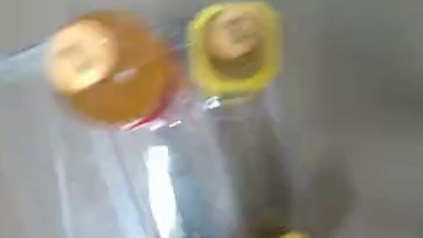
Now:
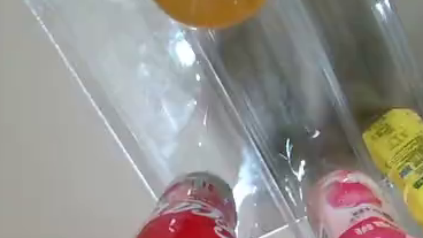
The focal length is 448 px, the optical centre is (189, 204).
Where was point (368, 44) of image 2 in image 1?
[273, 174]
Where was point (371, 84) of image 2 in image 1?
[273, 208]
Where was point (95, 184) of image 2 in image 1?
out of view
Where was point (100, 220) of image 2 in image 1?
out of view
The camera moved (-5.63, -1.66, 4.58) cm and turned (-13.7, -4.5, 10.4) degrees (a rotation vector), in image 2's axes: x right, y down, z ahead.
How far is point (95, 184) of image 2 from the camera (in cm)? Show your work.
Same point in image 1: out of view, so can't triangulate
Depth ~ 51.4 cm
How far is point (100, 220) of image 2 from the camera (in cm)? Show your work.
Same point in image 1: out of view, so can't triangulate
Depth ~ 53.3 cm
